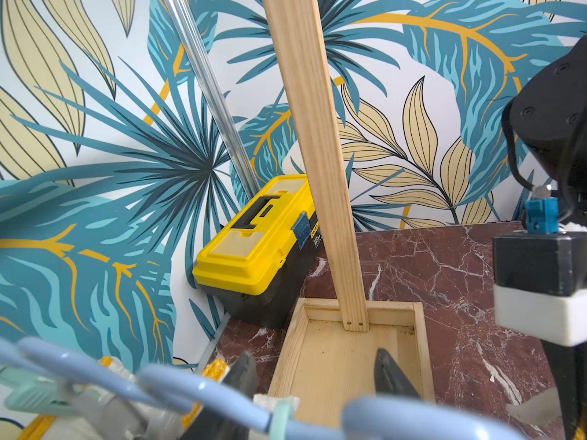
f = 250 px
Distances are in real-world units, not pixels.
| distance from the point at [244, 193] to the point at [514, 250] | 0.711 metres. |
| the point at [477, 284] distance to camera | 0.465 metres. |
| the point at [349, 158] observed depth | 0.649 metres. |
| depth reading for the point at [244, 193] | 0.770 metres. |
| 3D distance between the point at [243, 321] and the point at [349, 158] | 0.462 metres. |
